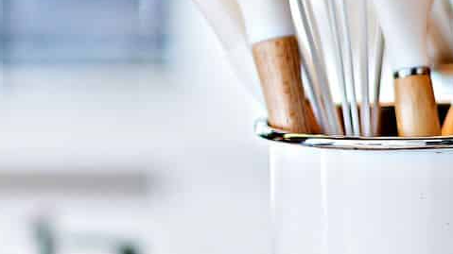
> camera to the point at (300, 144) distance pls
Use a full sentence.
The picture puts the point at (300, 144) at a depth of 0.867 m.
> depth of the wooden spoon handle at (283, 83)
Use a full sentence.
The range from the camera to the wooden spoon handle at (283, 83) is 0.881 m.
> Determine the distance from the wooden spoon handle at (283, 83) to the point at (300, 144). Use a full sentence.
From the wooden spoon handle at (283, 83) to the point at (300, 144) it is 0.028 m.
